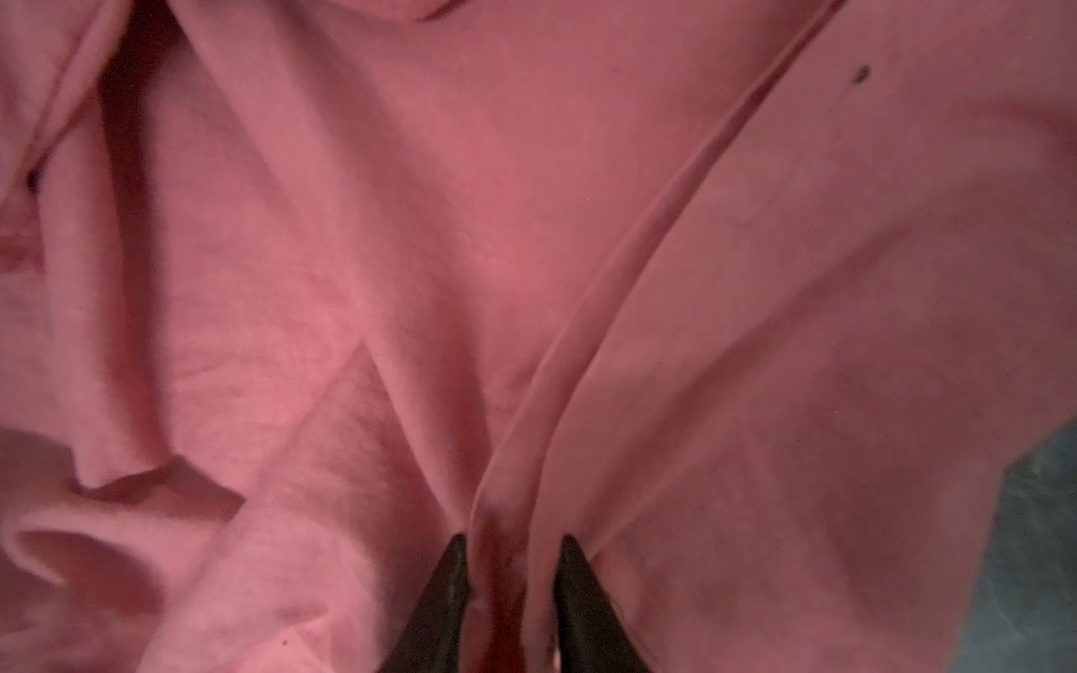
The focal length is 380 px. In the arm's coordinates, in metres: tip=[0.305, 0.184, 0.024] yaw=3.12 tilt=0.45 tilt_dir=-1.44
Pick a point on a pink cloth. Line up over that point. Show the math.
Pink cloth: pixel (521, 274)
Going straight down, the gripper lands at: (510, 552)
Offset right in the picture ≈ 0.003 m
Offset up in the picture ≈ 0.065 m
Picture right, in the arm's axes = (cos(yaw), sin(yaw)) = (cos(3.12), sin(3.12)) = (-1.000, 0.022)
Picture up, in the arm's axes = (-sin(yaw), cos(yaw)) = (-0.022, -1.000)
Move = offset right * picture right + offset up * picture up = 0.003 * (-1.000, 0.022) + 0.065 * (-0.022, -1.000) = (-0.004, -0.065) m
New position = tip + move = (0.305, 0.184) + (-0.004, -0.065) = (0.301, 0.119) m
Length of the move = sqrt((-0.004)^2 + (-0.065)^2) = 0.065 m
Lined up to begin with (within 0.02 m)? 0.065 >= 0.02, so no
